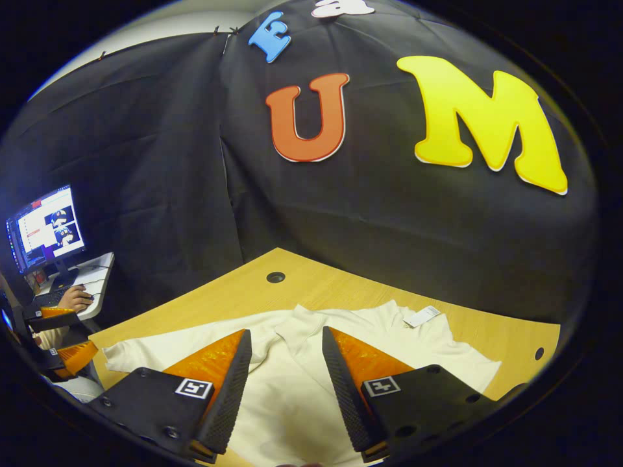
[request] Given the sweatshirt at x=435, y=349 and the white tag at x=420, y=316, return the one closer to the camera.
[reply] Should be the sweatshirt.
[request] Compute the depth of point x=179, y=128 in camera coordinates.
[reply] That's 0.633 m.
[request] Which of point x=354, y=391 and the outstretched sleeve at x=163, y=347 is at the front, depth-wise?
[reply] Point x=354, y=391 is nearer the lens.
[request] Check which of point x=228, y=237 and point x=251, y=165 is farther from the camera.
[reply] It would be point x=228, y=237.
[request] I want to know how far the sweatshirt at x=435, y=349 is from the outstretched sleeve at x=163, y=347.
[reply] I get 0.571 m.
